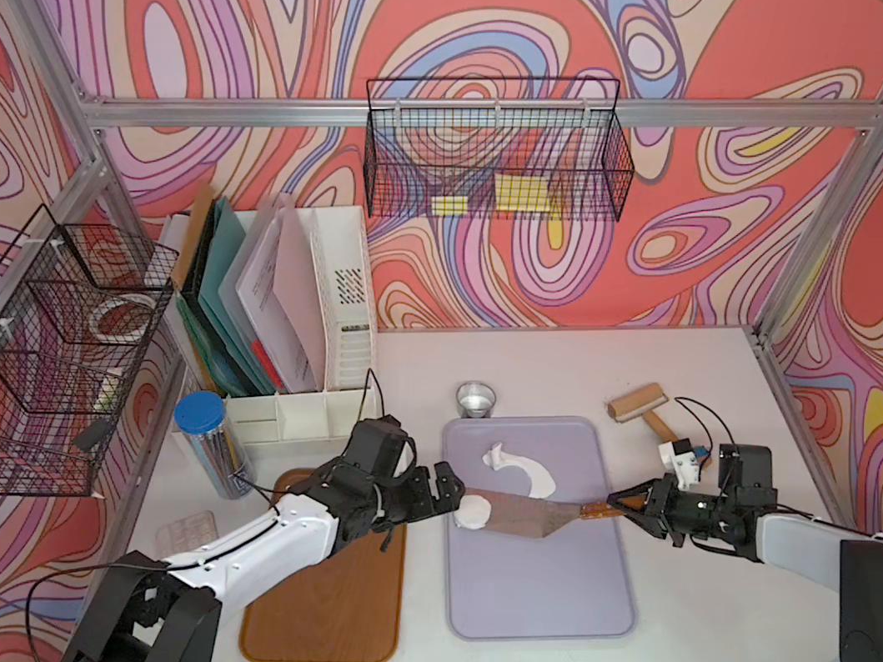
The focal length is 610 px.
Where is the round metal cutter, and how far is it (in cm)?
(474, 398), 111.4 cm
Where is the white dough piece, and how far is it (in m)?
(541, 485), 1.000 m
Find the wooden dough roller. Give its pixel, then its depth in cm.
(639, 403), 109.7 cm
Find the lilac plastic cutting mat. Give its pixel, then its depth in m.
(566, 584), 0.894 m
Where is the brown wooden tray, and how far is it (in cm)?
(348, 609), 87.9 cm
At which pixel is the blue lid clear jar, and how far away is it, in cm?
(218, 449), 89.3 cm
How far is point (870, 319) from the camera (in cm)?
95.7
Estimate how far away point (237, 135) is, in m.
0.957
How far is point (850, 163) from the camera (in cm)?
97.0
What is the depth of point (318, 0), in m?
0.822
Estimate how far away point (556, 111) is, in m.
0.892
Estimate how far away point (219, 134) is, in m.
0.955
